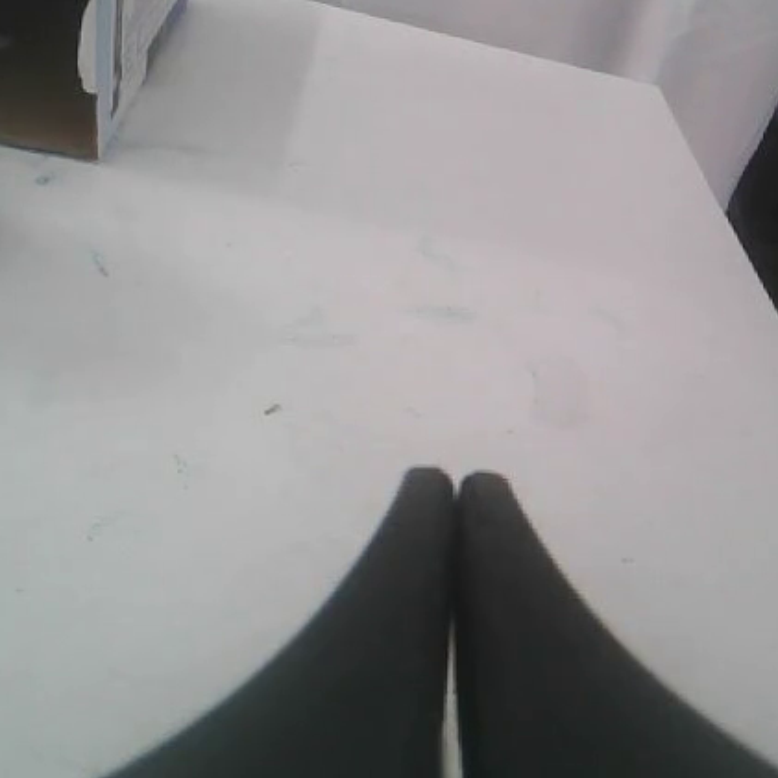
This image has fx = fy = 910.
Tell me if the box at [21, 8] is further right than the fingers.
Nope.
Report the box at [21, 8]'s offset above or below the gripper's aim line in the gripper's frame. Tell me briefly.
The gripper should go 5.0 cm up.
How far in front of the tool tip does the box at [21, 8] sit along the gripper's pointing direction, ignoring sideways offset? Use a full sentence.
Along the gripper's pointing direction, the box at [21, 8] lies ahead of the fingertips by 31.8 cm.
